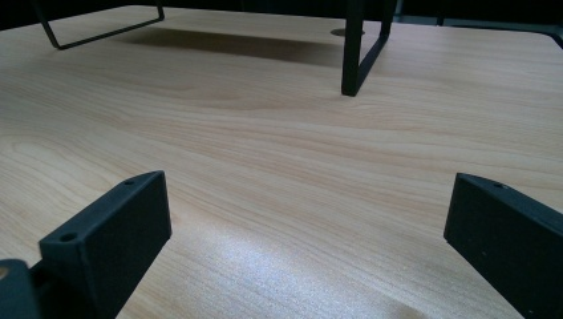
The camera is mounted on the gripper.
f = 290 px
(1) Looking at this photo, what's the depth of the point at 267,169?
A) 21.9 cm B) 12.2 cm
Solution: A
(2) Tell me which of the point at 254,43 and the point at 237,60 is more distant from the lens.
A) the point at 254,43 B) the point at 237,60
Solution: A
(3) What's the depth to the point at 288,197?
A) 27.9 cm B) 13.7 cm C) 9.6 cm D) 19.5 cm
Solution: D
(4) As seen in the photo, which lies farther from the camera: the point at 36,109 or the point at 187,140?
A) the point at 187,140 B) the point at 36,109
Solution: B
